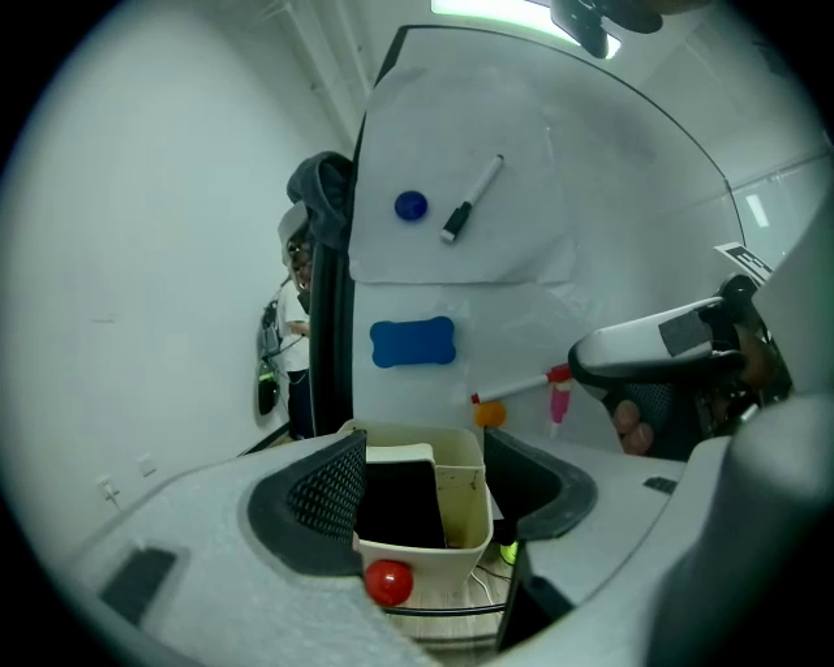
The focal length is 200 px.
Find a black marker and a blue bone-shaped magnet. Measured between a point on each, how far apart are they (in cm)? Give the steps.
Black marker: at (472, 198), depth ≈ 15.4 cm
Blue bone-shaped magnet: at (413, 343), depth ≈ 16.0 cm
Difference in the image plane ≈ 13.9 cm
Depth difference = 16.0 − 15.4 = 0.6 cm
Straight-line distance = √(difference in the image plane² + depth difference²) = √(13.9² + 0.6²) = 13.9 cm
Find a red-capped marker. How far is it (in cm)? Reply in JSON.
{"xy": [521, 384], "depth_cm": 16.5}
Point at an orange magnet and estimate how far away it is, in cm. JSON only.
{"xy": [488, 412], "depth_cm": 16.6}
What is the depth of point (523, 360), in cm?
16.9
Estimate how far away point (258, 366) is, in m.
1.24
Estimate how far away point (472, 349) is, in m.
0.17
